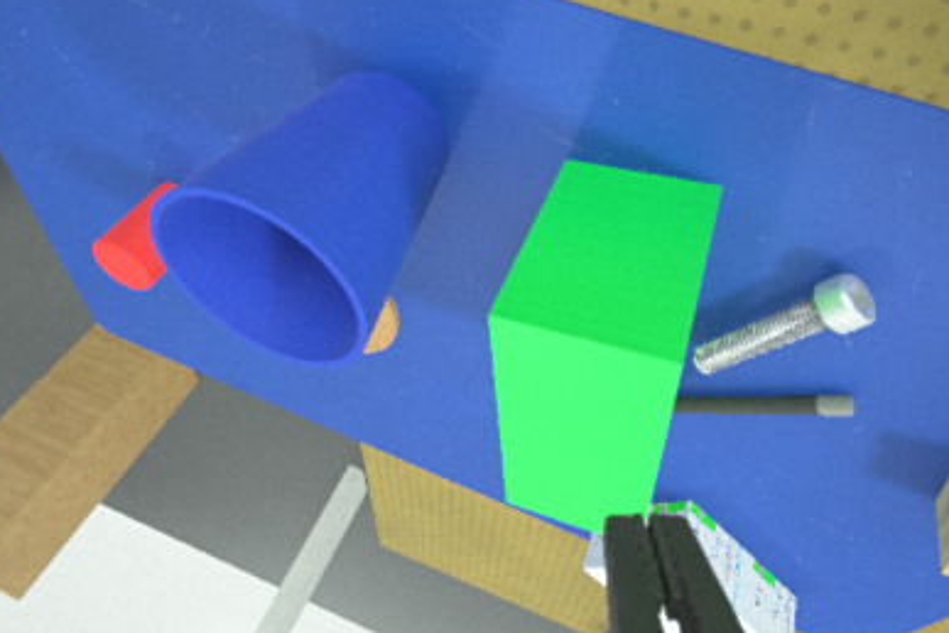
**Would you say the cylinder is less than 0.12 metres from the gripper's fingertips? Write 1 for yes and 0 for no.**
0

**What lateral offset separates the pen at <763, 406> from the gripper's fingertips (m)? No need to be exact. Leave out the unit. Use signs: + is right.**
0.09

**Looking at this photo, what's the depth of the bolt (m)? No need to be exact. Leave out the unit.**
0.23

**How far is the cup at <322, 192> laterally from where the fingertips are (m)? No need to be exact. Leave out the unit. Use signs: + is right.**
-0.08

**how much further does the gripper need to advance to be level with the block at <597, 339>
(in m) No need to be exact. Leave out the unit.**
0.06

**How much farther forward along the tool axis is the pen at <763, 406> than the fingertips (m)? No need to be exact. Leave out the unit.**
0.13

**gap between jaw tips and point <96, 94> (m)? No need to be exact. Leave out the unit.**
0.31

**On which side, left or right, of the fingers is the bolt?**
right

